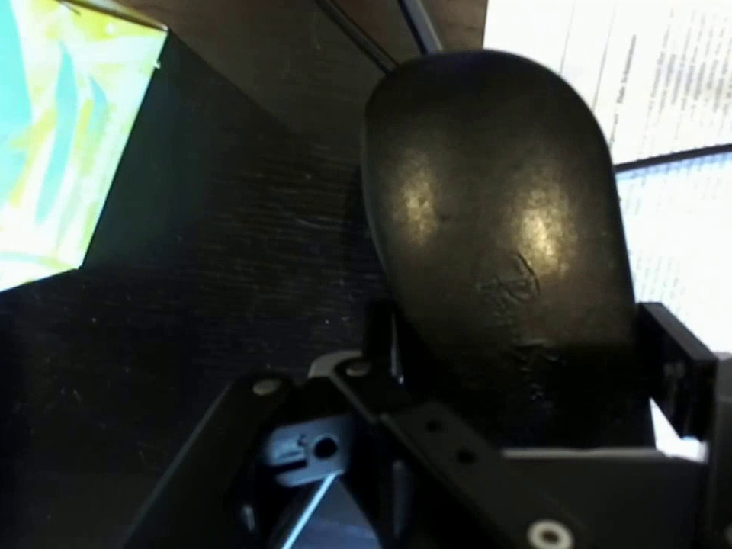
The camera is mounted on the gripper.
- From this photo, how wide is the case? In millimetres, please.
- about 66 mm
- Before I go further, how long is the case? In millimetres, please.
- about 108 mm
- What's the range from the camera to the case? In millimetres, please.
- about 150 mm
